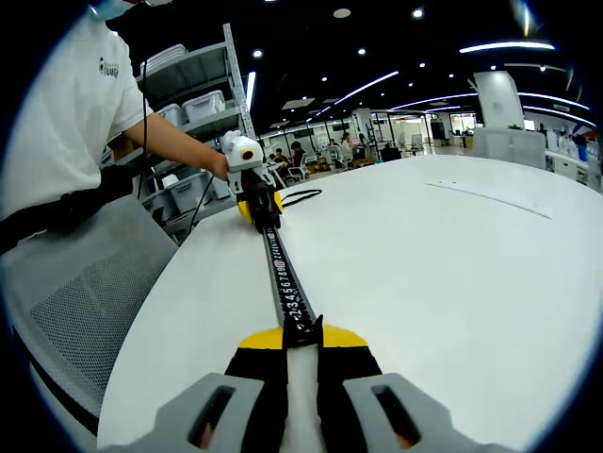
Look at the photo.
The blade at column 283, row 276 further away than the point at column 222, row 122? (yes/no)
No.
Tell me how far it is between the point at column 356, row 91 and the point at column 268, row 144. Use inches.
120 inches
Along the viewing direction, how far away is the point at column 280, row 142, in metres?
The depth is 5.44 metres.
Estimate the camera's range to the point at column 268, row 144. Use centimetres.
It's about 539 centimetres away.
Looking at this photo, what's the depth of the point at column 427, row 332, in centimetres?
That's 10 centimetres.
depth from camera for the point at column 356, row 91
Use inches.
Estimated at 173 inches.
